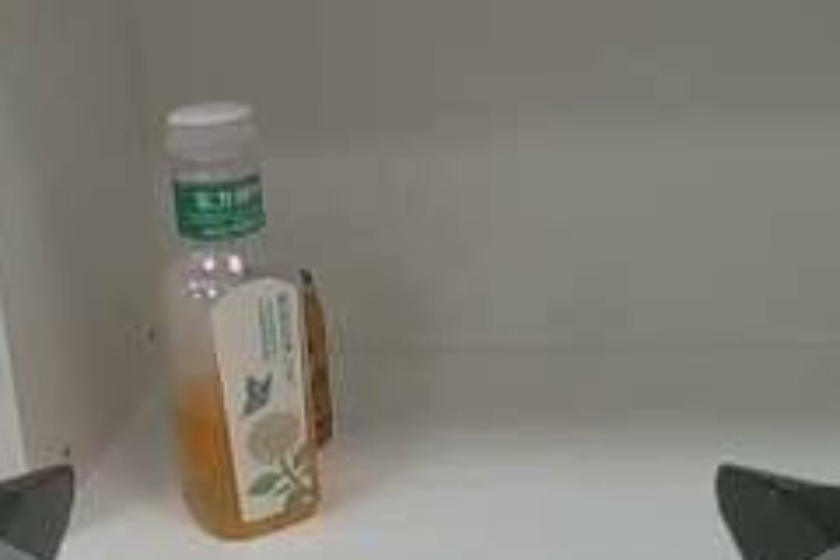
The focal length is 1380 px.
Question: Distance of the small bottle at pixel <232, 313> from the lens? In cm, please. Just the number.
Answer: 60.8

